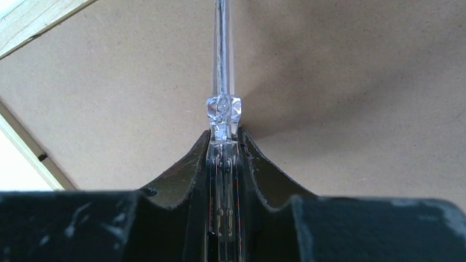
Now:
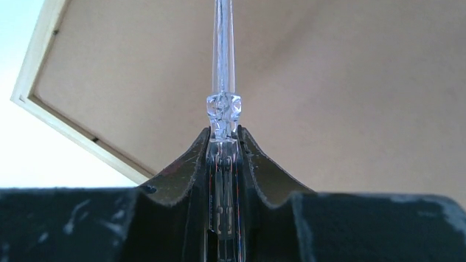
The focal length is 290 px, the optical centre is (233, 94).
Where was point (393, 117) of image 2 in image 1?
out of view
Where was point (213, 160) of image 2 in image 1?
on the gripper
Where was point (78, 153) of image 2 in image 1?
hidden
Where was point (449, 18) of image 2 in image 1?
out of view
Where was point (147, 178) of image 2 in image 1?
hidden
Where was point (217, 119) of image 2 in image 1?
moved
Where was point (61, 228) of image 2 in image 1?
on the gripper
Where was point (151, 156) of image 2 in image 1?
hidden
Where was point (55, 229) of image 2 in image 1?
on the gripper
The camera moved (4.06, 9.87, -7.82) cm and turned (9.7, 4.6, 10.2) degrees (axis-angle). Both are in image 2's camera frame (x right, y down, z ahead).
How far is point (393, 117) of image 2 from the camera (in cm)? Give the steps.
In image 1: out of view, so can't triangulate
Depth by eye ≈ 22.7 cm
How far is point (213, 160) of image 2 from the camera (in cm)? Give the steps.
In image 1: it moves with the camera, so can't triangulate
Depth by eye ≈ 10.0 cm
